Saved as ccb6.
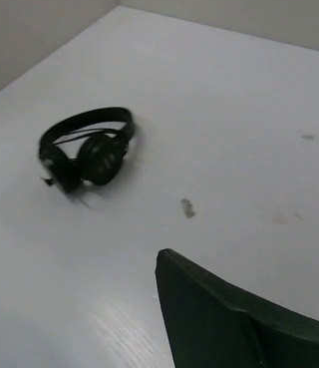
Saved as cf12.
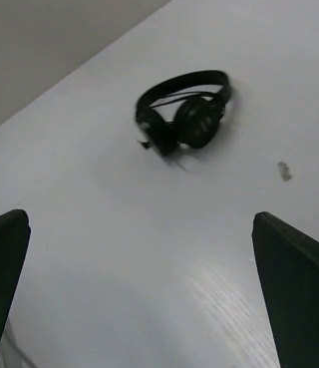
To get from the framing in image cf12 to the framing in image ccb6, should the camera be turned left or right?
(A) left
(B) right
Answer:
(B) right
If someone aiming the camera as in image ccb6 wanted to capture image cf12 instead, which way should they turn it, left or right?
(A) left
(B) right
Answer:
(A) left
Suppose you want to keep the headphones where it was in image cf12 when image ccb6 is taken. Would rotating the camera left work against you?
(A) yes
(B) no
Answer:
(B) no
